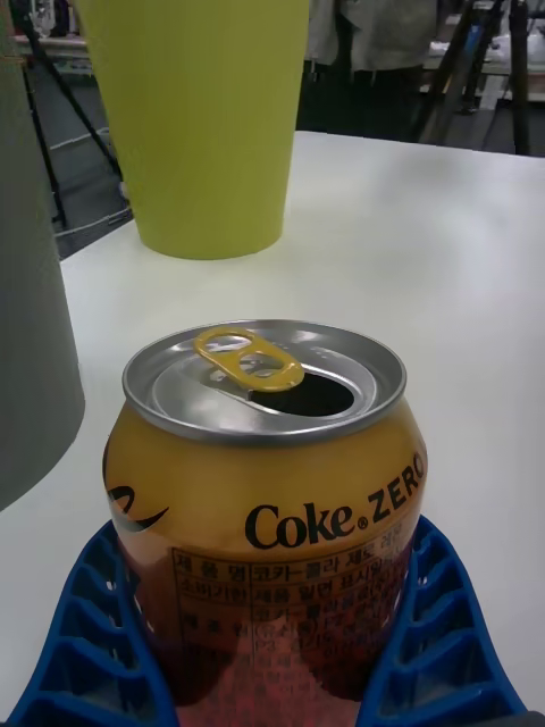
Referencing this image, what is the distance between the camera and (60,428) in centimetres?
24.2

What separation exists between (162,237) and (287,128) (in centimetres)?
15.7

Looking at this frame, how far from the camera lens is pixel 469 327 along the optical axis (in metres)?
0.363

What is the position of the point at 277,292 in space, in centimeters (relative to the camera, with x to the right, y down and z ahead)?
(0.6, -6.6, 40.0)

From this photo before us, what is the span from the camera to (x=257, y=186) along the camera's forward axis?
41.5 cm

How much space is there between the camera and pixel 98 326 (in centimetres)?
35.3

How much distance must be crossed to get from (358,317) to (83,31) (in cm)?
31.3

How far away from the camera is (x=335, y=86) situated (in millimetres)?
1462

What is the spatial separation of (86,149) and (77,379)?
3608 mm

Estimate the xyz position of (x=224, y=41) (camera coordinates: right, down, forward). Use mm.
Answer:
(-34, -234, 319)

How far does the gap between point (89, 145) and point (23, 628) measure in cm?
380.5

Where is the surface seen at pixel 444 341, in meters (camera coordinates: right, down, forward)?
(0.135, -0.019, 0.346)

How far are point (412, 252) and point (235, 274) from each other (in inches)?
7.54

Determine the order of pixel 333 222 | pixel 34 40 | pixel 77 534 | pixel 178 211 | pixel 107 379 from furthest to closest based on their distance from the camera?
pixel 34 40, pixel 333 222, pixel 178 211, pixel 107 379, pixel 77 534

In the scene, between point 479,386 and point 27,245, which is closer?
point 27,245

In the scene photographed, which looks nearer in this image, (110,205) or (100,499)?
(100,499)

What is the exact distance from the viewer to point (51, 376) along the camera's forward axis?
0.737 feet

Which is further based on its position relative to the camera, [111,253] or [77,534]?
[111,253]

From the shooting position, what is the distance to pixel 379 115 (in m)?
1.513

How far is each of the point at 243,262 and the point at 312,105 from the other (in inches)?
51.53

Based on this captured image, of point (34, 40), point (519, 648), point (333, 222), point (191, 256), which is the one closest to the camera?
point (519, 648)

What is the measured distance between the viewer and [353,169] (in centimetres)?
69.7

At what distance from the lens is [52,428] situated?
23.5 cm
